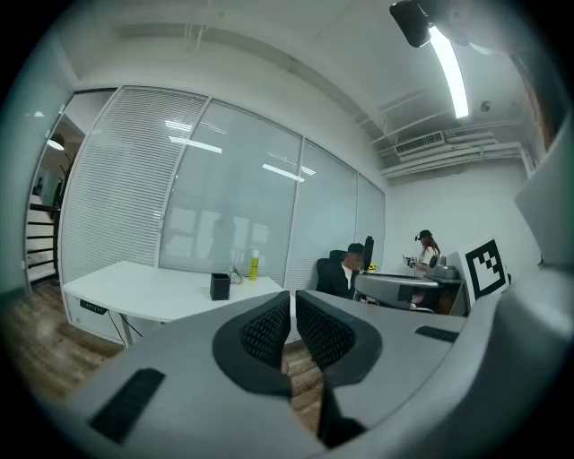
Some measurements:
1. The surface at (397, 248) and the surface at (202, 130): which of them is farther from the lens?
The surface at (397, 248)
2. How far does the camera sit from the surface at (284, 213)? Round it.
Approximately 4 feet
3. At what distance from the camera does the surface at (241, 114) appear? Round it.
Approximately 3 feet
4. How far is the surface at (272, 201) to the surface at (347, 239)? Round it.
Approximately 4 feet
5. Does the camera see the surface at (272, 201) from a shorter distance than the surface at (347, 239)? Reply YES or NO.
YES
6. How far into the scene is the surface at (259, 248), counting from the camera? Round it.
Approximately 4 feet
